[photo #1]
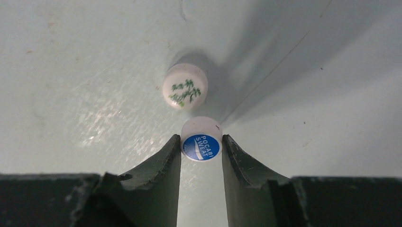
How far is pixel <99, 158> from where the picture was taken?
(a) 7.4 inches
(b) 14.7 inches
a
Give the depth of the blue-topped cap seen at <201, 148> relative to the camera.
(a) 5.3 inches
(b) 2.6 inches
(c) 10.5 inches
a
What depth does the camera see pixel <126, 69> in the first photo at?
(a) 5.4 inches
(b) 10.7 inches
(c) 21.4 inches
a
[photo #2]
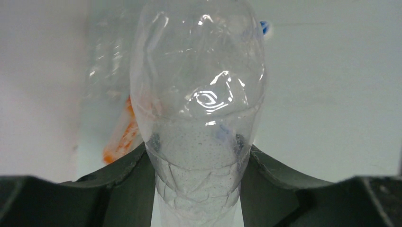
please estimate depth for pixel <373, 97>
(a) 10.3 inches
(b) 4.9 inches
a
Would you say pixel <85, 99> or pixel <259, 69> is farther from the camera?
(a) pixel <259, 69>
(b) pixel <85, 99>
b
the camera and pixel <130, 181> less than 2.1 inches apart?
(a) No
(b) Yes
a
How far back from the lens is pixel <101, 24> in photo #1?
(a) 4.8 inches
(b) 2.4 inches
a
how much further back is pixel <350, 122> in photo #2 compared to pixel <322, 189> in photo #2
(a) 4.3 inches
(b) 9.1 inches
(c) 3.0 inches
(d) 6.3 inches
b
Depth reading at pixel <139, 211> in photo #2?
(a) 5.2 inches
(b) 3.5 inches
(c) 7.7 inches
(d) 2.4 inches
b
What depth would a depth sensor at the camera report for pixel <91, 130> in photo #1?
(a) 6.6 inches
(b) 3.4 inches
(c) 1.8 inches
a
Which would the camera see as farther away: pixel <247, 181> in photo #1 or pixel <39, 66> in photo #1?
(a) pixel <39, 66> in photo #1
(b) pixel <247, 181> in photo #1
a
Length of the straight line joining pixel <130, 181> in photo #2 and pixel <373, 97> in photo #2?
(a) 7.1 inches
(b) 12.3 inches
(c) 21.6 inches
b
